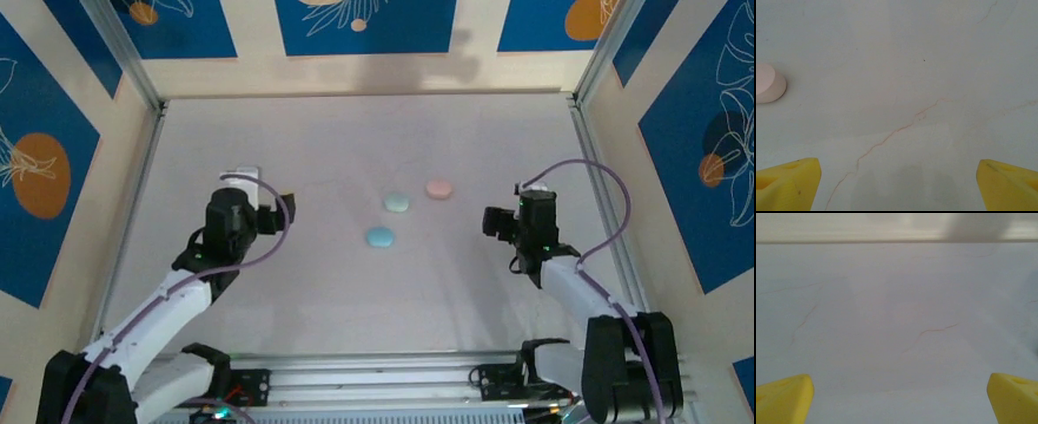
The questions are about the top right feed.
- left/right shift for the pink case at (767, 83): 13.4 cm left
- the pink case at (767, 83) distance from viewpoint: 17.4 cm
